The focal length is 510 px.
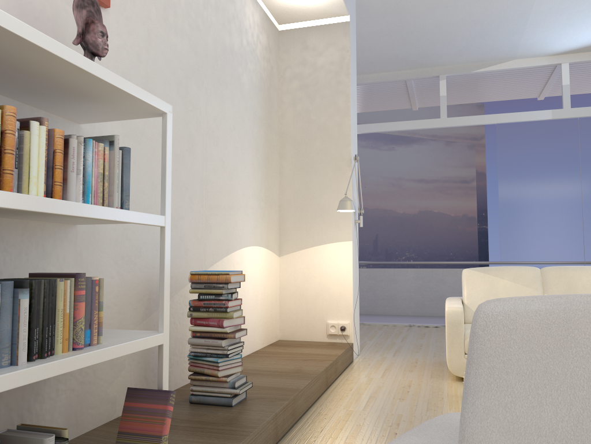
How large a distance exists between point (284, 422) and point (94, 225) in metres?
1.38

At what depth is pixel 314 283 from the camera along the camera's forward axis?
189 inches

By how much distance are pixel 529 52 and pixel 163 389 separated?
256 inches

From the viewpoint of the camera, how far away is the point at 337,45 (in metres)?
4.89

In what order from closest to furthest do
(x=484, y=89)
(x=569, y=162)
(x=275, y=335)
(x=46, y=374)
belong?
1. (x=46, y=374)
2. (x=275, y=335)
3. (x=569, y=162)
4. (x=484, y=89)

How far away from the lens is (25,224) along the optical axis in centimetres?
195

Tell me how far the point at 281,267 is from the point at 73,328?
3.31 m

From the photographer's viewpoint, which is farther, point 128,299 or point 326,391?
point 326,391

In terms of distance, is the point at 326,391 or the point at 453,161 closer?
the point at 326,391

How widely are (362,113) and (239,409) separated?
36.5ft

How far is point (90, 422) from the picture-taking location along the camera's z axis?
2279 mm

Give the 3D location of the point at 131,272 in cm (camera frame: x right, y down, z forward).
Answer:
(-83, 26, 260)

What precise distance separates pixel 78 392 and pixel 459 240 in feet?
40.2

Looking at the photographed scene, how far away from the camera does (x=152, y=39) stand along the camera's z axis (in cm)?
284

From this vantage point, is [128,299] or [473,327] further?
[128,299]

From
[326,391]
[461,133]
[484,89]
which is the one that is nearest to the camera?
[326,391]

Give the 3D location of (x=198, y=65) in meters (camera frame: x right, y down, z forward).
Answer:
(-0.64, -1.03, 3.37)

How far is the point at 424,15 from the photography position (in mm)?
5622

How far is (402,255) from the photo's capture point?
41.2 feet

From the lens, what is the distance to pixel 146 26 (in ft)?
9.15

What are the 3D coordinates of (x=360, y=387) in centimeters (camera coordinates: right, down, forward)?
(47, 119, 370)

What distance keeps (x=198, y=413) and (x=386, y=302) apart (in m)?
6.03

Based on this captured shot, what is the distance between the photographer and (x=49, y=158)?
1.58m
